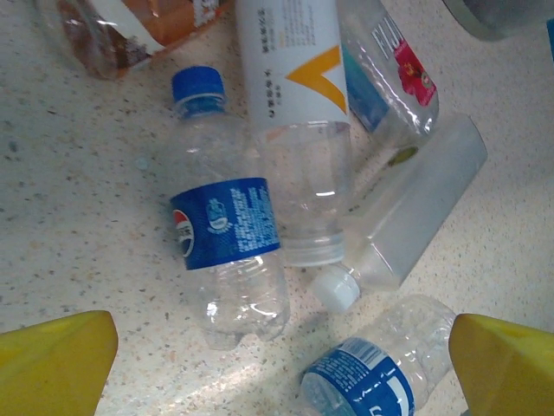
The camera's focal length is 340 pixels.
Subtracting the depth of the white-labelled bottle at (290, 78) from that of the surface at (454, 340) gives -10.1 cm.
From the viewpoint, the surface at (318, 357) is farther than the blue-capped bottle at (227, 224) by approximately 8.6 cm.
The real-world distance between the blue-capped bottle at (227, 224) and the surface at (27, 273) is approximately 10.7 cm.
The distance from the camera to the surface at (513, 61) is 46.4 cm.
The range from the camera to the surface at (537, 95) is 49.3 cm.
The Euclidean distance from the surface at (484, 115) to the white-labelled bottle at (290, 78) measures 33.3 cm.
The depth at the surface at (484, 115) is 41.1 cm.
